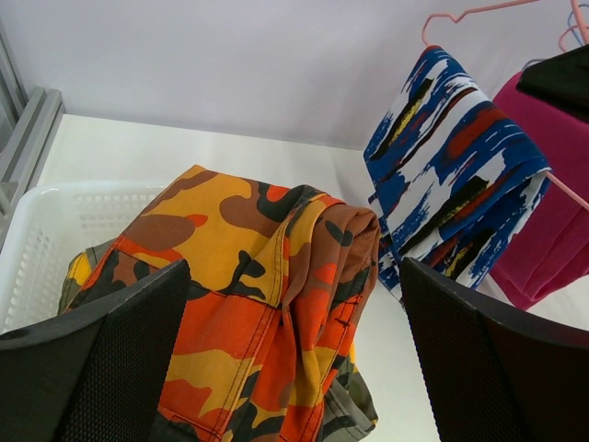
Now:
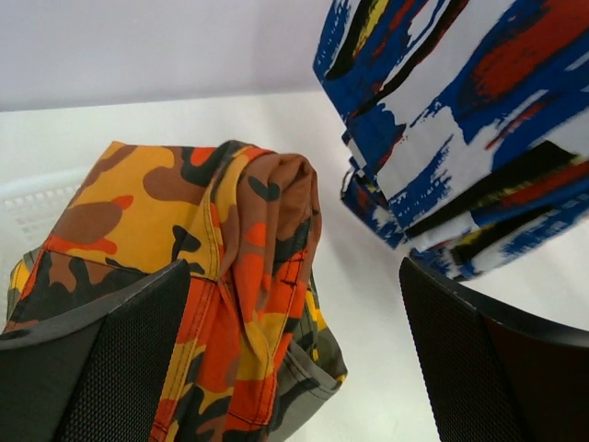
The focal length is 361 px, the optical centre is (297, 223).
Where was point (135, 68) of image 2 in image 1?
[203, 100]
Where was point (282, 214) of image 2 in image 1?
[348, 259]
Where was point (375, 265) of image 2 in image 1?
[395, 323]
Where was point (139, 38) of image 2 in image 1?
[215, 76]
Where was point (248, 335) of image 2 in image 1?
[304, 363]
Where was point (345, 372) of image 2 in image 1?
[376, 418]
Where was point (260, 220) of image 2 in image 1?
[333, 261]
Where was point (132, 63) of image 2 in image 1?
[202, 95]
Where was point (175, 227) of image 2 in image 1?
[241, 252]
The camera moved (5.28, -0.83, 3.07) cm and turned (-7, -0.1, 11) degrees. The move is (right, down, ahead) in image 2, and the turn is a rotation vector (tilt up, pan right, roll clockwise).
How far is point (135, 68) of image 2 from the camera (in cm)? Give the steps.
In image 1: (203, 100)
Lens distortion: small
Corrected for the turn = (203, 100) rotated by (7, 0.1, -11) degrees = (172, 70)
Shift in x = 172 - 135 = 37 px
Pixels from centre = 172 - 297 = -125 px
Depth = (focal length * move right - pixels from centre * move ahead) / shift = (361 * 5.28 - (-125) * 3.07) / 37 = (1906.08 - (-383.75)) / 37 = 2289.83 / 37 = 61.9 cm
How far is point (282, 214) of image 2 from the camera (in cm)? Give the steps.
In image 1: (348, 259)
Lens distortion: small
Corrected for the turn = (348, 259) rotated by (7, 0.1, -11) degrees = (350, 205)
Shift in x = 350 - 282 = 68 px
Pixels from centre = 350 - 297 = 53 px
Depth = (focal length * move right - pixels from centre * move ahead) / shift = (361 * 5.28 - 53 * 3.07) / 68 = (1906.08 - 162.71) / 68 = 1743.37 / 68 = 25.6 cm
